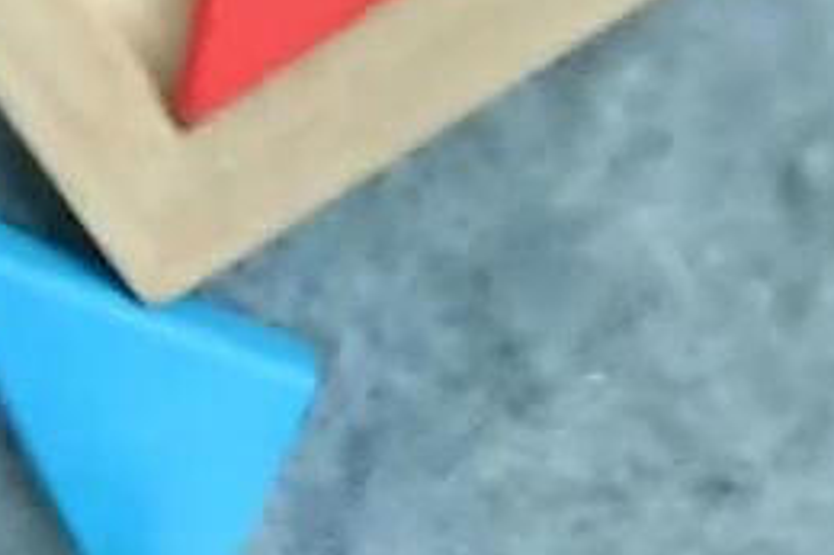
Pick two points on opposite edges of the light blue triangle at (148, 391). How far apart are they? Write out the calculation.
Real size ~ 2.2 cm
Opposite edges: (27, 456), (268, 328)
Size in the image = sqrt((268 - 27)**2 + (456 - 328)**2) = 273 px
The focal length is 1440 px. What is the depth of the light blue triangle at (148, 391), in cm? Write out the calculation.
Depth = focal length * real size / size in the image = 1440 * 2.2 / 273 = 11.6 cm
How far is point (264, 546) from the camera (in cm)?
13.1
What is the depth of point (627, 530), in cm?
12.9
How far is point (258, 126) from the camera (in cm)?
10.6
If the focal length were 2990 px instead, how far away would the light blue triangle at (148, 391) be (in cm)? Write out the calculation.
Depth = focal length * real size / size in the image = 2990 * 2.2 / 273 = 24.1 cm
